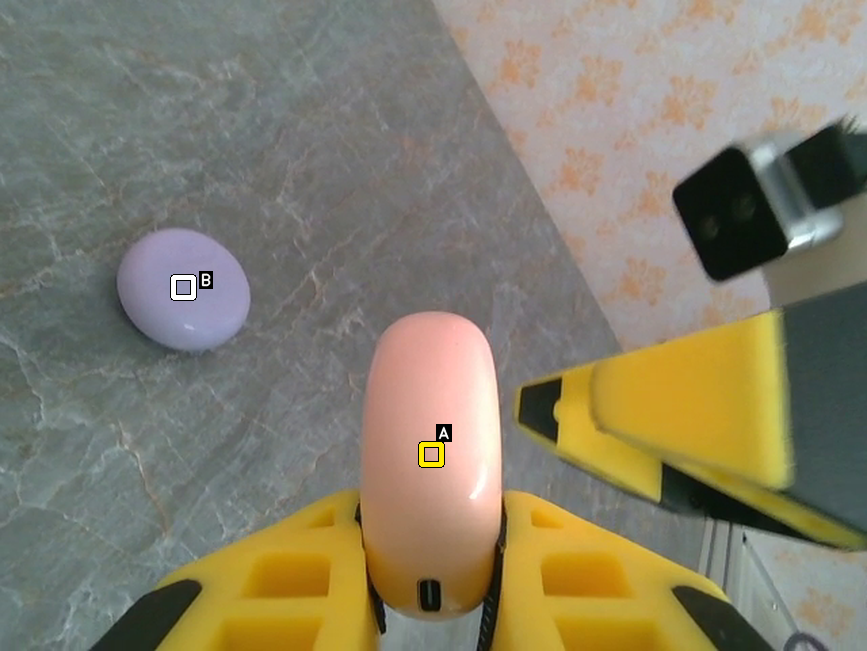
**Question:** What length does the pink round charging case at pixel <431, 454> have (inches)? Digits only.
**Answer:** 1.7

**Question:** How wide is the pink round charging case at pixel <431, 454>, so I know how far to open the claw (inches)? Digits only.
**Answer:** 0.7

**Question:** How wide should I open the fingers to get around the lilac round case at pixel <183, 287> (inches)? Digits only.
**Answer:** 1.9

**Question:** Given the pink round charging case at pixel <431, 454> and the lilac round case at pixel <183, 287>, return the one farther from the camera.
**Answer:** lilac round case

